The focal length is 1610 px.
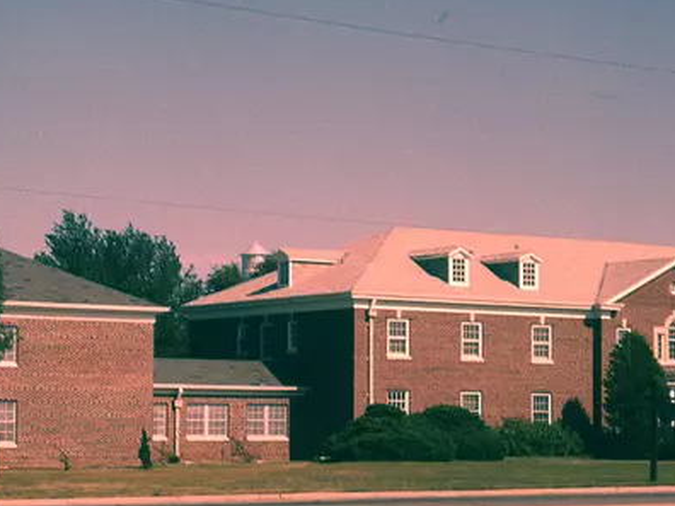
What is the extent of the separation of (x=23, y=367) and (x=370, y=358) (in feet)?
47.5

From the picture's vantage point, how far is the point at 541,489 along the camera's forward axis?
134 ft

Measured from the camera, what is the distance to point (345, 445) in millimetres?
58467

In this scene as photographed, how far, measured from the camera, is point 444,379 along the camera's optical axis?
211 feet

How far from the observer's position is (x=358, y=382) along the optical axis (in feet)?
203

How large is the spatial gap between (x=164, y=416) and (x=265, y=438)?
494cm

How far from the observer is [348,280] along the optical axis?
6472 centimetres

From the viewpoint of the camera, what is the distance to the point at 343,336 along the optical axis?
6285 centimetres

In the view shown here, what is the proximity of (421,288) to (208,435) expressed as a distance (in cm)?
1090

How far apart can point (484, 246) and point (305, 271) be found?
28.1ft

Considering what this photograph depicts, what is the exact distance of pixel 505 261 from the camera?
6907cm

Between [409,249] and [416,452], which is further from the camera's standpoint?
[409,249]

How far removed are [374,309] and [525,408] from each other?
8422 millimetres

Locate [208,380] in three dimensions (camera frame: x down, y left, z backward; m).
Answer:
(4.83, 4.85, -60.78)

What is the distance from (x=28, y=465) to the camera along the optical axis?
53.7 meters

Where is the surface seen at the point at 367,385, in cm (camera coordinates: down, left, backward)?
(513, -115, -6200)

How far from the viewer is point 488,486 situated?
41.9 meters

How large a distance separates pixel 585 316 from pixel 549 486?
88.1ft

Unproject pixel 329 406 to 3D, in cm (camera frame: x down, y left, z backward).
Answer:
(602, 30, -6310)
